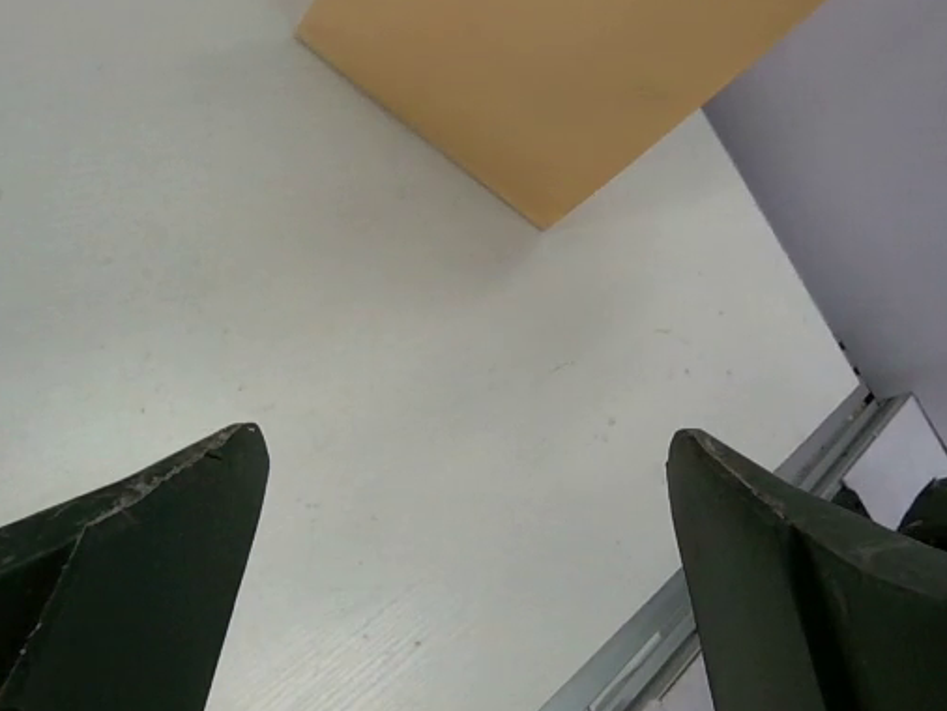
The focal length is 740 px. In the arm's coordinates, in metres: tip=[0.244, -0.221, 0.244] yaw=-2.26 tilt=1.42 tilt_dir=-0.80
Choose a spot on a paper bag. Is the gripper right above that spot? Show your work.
Paper bag: pixel (543, 40)
Spot straight below the gripper: (182, 606)
Offset right in the image ≈ 0.100 m
Offset up in the image ≈ 0.289 m
Image right, in the arm's axes = (cos(yaw), sin(yaw)) = (cos(-2.26), sin(-2.26)) = (-0.636, -0.772)
Image up, in the arm's axes = (-sin(yaw), cos(yaw)) = (0.772, -0.636)
Move = offset right × image right + offset up × image up = 0.100 × (-0.636, -0.772) + 0.289 × (0.772, -0.636) = (0.160, -0.261) m
Goal = tip + move = (0.244, -0.221) + (0.160, -0.261) = (0.404, -0.482) m
Length of the move = √(0.160² + (-0.261)²) = 0.306 m
Lined up (within 0.02 m)? 0.306 ≥ 0.02, so no
